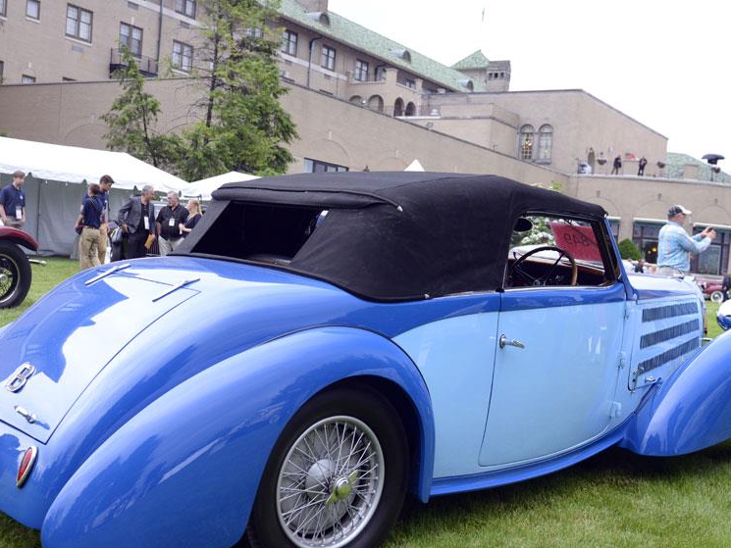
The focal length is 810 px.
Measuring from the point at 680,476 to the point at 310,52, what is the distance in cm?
5340

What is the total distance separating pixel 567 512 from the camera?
13.2 feet

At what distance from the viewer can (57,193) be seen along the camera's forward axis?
2283cm

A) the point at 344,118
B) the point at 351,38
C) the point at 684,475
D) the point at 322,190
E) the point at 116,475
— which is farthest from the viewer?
the point at 351,38

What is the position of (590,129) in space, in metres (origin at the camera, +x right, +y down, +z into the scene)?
(15.64, -10.03, 56.88)

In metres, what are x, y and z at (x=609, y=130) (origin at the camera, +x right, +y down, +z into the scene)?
(17.94, -10.51, 60.02)

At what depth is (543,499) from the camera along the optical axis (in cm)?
420

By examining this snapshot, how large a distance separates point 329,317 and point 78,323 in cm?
99

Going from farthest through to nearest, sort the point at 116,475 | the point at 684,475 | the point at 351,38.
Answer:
the point at 351,38
the point at 684,475
the point at 116,475

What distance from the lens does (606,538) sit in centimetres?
371

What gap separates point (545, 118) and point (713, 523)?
2156 inches

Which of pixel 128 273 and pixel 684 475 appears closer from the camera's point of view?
pixel 128 273

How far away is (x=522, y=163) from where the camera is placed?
156ft

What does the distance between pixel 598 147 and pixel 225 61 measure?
36669 mm

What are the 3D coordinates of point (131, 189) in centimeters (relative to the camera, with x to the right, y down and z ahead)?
(-638, -230, 2226)

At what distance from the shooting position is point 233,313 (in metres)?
3.05

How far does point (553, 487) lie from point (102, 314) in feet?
8.49

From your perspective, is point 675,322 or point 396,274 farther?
point 675,322

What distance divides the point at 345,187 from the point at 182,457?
1.56m

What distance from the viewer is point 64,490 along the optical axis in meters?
2.61

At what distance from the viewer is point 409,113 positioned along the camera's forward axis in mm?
59182

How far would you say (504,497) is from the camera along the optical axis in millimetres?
4179

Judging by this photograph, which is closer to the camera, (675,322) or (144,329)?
(144,329)
